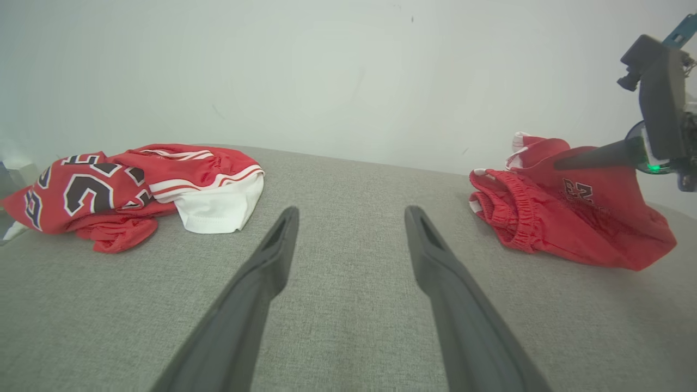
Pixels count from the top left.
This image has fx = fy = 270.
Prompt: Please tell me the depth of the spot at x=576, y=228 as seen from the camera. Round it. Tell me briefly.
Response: In camera coordinates, the spot at x=576, y=228 has a depth of 27 cm.

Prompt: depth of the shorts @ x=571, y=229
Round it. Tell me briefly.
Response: From where the picture was taken, the shorts @ x=571, y=229 is about 27 cm away.

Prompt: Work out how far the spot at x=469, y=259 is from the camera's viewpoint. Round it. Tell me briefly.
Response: From where the picture was taken, the spot at x=469, y=259 is about 28 cm away.

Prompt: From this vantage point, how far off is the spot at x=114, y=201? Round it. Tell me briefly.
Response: In this image, the depth of the spot at x=114, y=201 is roughly 24 cm.

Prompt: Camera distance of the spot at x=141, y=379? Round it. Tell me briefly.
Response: The distance from the camera to the spot at x=141, y=379 is 16 cm.

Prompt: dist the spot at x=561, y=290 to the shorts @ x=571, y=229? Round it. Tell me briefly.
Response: The 3D distance between the spot at x=561, y=290 and the shorts @ x=571, y=229 comes to 6 cm.

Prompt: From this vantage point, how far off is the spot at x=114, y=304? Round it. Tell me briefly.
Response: Measured from the camera, the spot at x=114, y=304 is 20 cm away.

